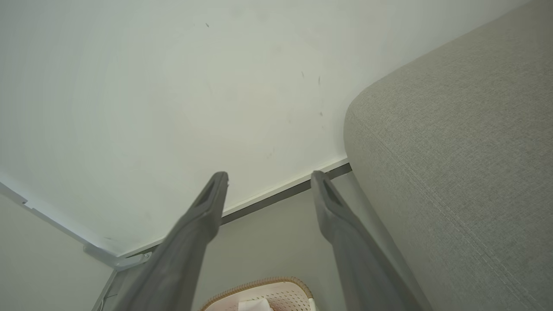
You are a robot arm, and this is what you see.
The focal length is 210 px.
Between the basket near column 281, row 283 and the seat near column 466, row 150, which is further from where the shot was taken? basket
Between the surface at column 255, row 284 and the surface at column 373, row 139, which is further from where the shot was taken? surface at column 255, row 284
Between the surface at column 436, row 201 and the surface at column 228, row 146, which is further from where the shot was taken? surface at column 228, row 146
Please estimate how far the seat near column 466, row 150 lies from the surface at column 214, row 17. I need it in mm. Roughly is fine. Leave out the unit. 521
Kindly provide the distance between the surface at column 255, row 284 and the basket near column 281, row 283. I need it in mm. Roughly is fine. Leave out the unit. 63
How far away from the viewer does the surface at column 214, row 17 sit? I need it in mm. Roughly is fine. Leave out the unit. 453
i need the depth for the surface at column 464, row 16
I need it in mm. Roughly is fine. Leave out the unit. 455
